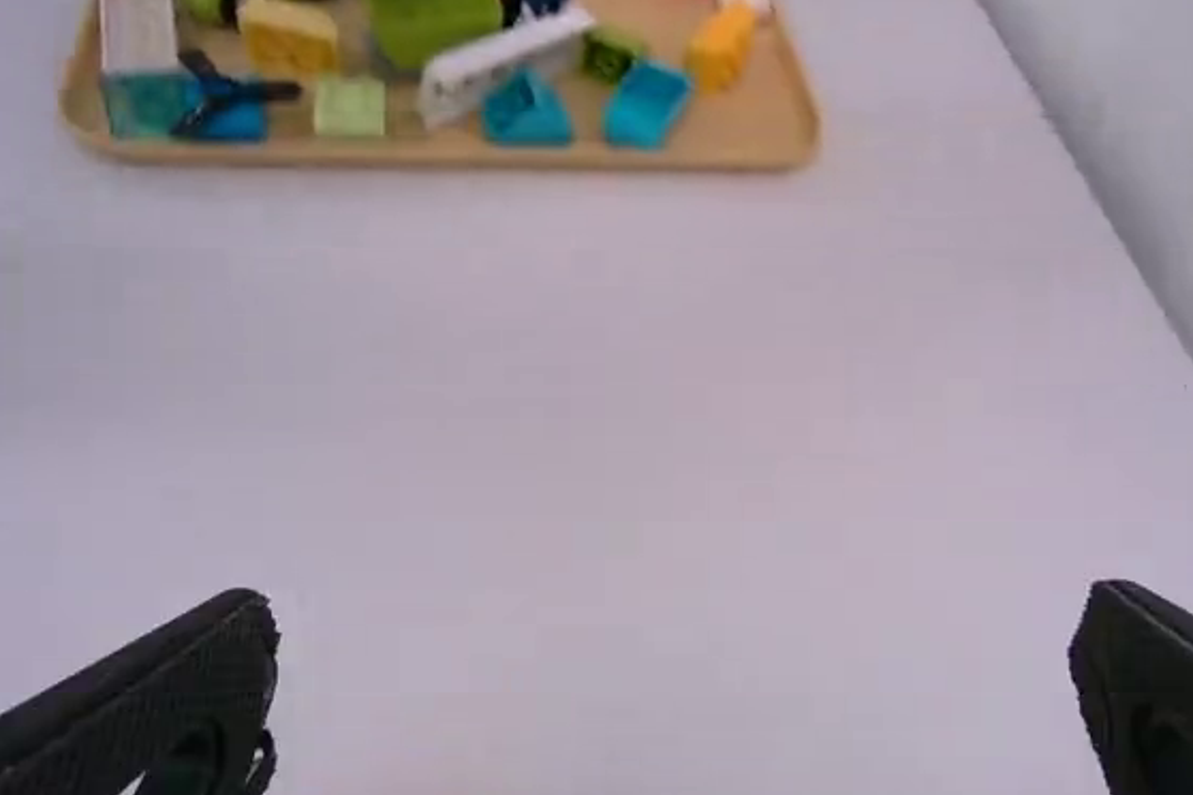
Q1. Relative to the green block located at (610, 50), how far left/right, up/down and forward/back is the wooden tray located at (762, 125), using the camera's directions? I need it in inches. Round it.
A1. right by 3 in; down by 1 in; forward by 1 in

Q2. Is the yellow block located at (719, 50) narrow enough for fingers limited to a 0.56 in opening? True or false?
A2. false

